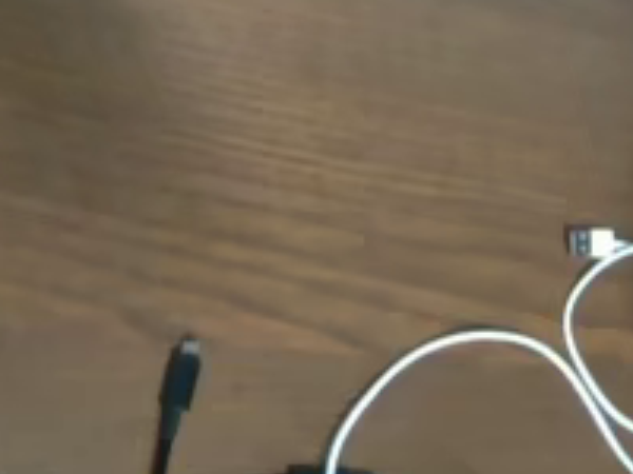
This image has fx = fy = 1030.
Given the point at <324, 349> and the point at <621, 229>, the farther one from the lens is the point at <621, 229>.
By my estimate, the point at <30, 197> is 40.4 cm from the camera.
Of the point at <254, 292> and the point at <574, 320>, the one farther from the camera is the point at <574, 320>.
The distance from the camera to the point at <590, 109> is 55.1 cm.
In this image, the depth of the point at <314, 314> is roughly 44.2 cm.
